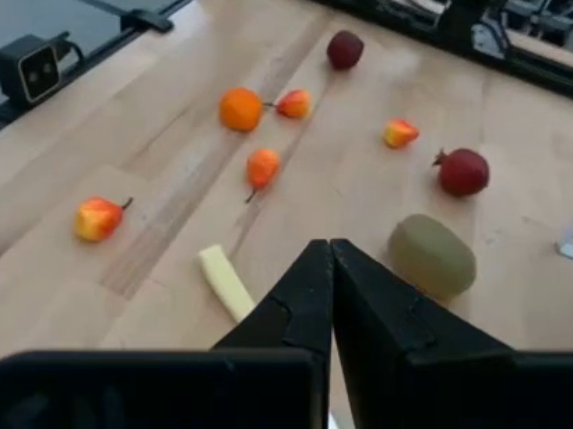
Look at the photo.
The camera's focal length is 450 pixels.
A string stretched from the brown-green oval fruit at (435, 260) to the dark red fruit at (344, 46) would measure 31 centimeters.
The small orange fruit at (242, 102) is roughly 4 centimeters across.
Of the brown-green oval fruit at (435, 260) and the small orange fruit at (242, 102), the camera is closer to the brown-green oval fruit.
